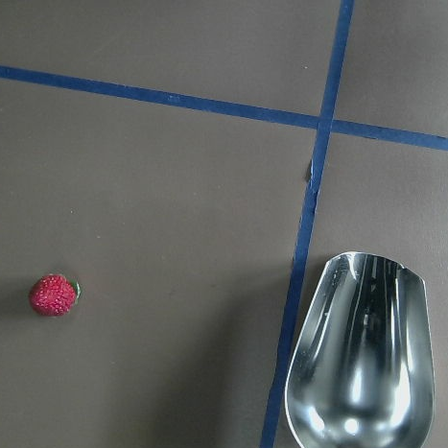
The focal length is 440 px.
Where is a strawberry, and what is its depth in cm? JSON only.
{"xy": [54, 294], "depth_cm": 32.3}
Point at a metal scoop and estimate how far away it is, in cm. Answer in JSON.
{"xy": [361, 388], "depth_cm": 30.7}
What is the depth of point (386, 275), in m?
0.322
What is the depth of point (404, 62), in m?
0.343
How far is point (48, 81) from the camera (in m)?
0.358
